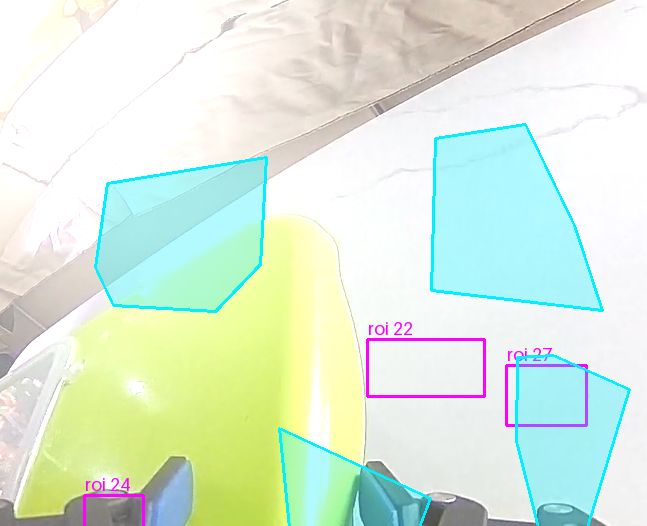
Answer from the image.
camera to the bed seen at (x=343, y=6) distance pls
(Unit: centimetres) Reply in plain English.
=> The camera sees the bed seen at (x=343, y=6) at a depth of 94.9 cm.
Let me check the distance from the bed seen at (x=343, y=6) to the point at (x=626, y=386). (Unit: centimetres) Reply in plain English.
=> The actual distance between the bed seen at (x=343, y=6) and the point at (x=626, y=386) is close to 90.3 cm.
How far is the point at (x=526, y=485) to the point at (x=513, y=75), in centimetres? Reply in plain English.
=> Between the point at (x=526, y=485) and the point at (x=513, y=75), the distance is 41.4 cm.
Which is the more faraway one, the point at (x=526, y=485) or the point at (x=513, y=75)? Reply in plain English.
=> As for the point at (x=526, y=485) and the point at (x=513, y=75), the farther away is the point at (x=513, y=75).
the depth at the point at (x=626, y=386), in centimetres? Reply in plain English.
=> Relative to the camera, the point at (x=626, y=386) sits at a depth of 24.4 cm.
